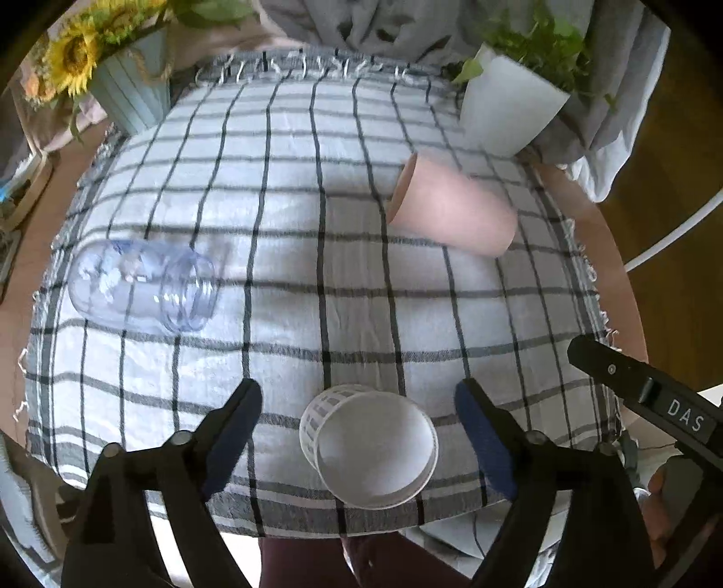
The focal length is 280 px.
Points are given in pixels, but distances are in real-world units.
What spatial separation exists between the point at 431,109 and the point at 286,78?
0.246m

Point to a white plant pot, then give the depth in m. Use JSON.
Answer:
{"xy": [511, 109], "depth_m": 0.251}

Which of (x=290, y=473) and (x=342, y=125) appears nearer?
(x=290, y=473)

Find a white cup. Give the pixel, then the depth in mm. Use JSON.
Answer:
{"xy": [371, 446], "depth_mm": 103}

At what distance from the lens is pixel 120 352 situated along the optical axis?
17.2 centimetres

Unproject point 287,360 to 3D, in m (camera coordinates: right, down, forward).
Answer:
(-0.052, 0.039, 0.196)

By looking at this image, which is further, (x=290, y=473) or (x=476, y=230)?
(x=476, y=230)

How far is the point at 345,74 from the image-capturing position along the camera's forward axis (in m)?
0.342

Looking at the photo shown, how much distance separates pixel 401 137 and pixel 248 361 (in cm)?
31.3

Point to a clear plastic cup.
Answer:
[145, 290]

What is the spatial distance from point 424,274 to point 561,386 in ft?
0.615

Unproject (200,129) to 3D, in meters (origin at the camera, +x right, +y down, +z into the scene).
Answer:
(-0.212, -0.239, 0.272)

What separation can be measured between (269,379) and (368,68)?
1.589 feet

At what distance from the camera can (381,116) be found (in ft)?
1.050

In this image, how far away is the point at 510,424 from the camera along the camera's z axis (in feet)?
0.253

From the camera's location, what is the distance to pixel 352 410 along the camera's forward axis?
106mm

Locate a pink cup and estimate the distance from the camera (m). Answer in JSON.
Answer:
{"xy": [452, 208], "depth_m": 0.200}

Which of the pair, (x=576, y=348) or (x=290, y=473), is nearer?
(x=576, y=348)

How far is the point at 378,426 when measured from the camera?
4.16 inches

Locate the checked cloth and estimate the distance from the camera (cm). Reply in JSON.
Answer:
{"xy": [289, 253], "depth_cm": 22.6}

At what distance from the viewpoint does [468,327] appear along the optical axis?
8.94 inches

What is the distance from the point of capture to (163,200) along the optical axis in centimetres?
22.5
